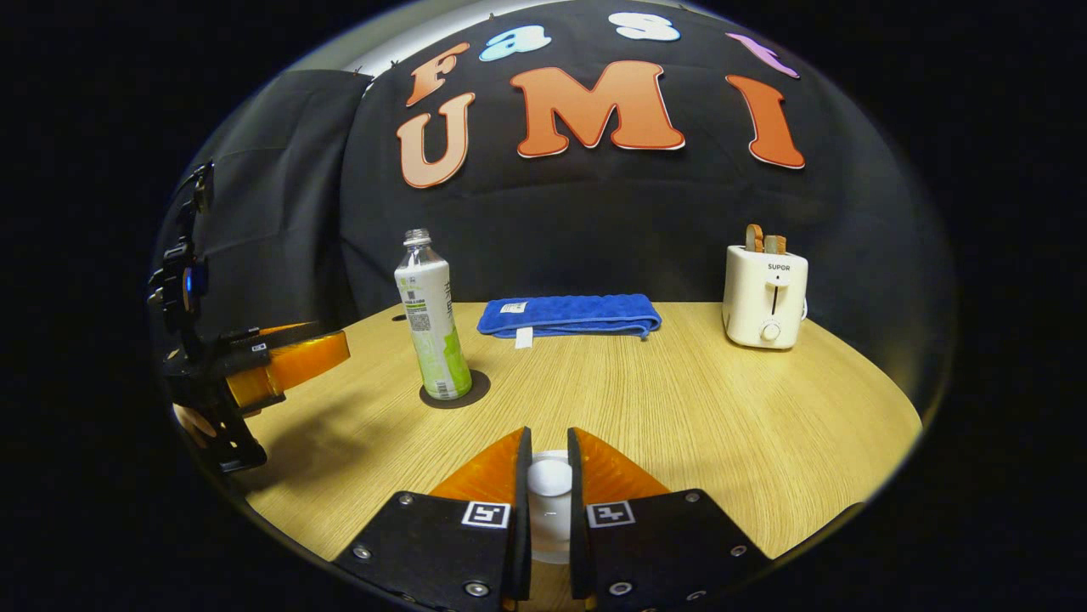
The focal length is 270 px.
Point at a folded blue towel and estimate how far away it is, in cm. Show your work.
Pixel: (569, 316)
Endpoints: (477, 325), (658, 314)
Span in pixels = sqrt((658 - 477)**2 + (325 - 314)**2) = 181 px
Physical span ~ 36.2 cm
Depth = focal length * physical span / span in pixels = 270 * 36.2 / 181 = 54.0 cm
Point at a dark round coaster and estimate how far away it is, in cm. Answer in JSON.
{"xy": [477, 388], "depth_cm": 32.6}
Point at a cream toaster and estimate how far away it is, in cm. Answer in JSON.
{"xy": [766, 296], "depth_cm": 30.1}
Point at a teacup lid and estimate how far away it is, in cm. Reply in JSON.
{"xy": [550, 478], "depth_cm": 10.3}
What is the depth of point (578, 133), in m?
0.480
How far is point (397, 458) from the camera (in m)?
0.194
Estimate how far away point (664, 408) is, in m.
0.250
